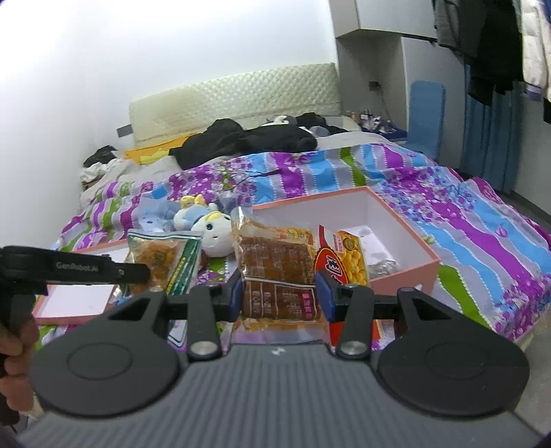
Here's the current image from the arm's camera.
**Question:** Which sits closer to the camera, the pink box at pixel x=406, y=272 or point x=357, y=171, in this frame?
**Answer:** the pink box at pixel x=406, y=272

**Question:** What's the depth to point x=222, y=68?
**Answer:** ~188.0 cm

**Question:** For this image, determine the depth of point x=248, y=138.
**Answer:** ~111.7 cm

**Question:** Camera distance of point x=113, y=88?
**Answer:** ~177.1 cm

